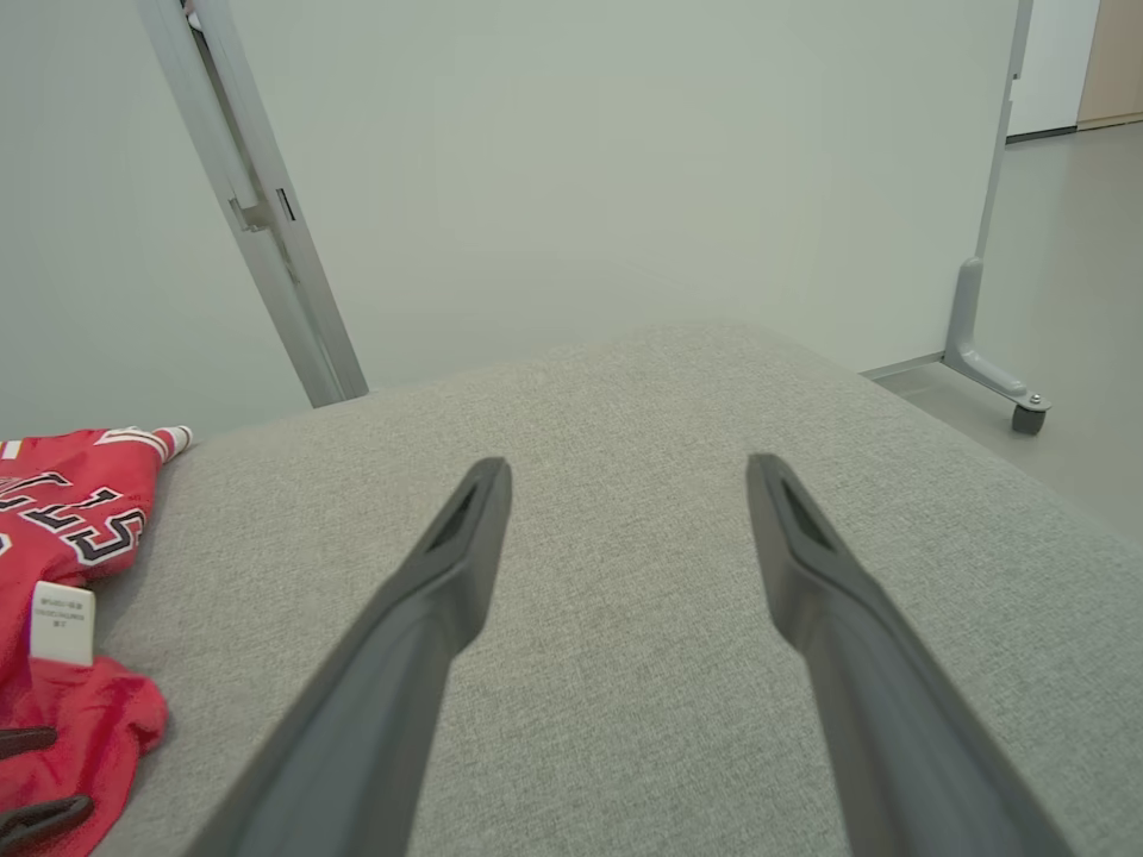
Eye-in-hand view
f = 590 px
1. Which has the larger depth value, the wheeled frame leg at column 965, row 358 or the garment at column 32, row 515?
the wheeled frame leg
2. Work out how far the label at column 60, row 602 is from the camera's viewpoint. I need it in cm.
22.6 centimeters
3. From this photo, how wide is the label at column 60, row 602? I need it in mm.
24 millimeters
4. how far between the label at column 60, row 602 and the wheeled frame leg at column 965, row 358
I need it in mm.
1181 millimeters
